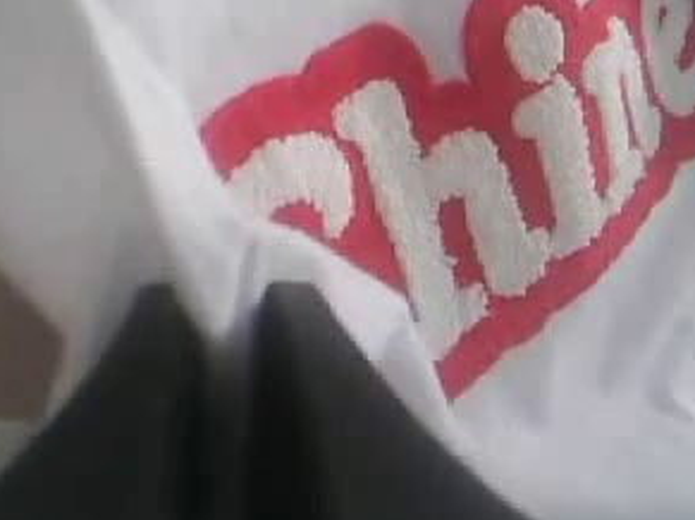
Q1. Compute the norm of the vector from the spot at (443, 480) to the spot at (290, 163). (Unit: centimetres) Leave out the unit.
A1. 14.5

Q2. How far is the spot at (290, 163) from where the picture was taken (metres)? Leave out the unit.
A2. 0.223

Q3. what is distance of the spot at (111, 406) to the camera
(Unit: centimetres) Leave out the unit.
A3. 9.0

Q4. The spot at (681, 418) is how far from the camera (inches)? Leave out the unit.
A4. 13.4

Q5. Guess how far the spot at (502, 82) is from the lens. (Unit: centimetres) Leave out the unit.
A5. 26.5

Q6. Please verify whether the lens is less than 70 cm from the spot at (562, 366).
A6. Yes

